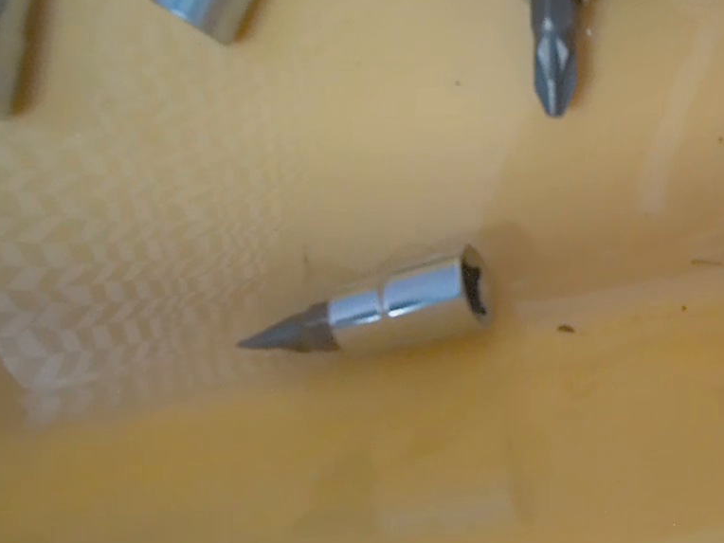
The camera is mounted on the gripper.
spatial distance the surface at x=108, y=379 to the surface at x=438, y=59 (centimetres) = 7.1
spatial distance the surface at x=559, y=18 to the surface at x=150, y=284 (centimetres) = 7.6
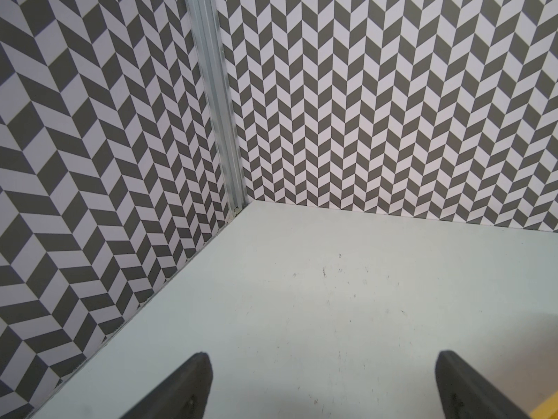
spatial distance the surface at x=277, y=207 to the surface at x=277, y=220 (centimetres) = 4.4
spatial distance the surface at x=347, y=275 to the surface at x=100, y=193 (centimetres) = 31.6
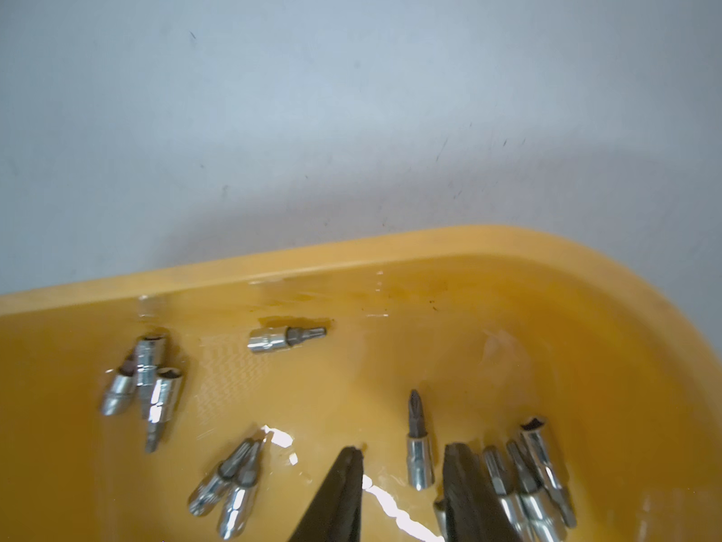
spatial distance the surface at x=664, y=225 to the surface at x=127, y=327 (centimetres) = 22.5
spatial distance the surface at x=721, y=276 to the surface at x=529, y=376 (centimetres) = 7.6
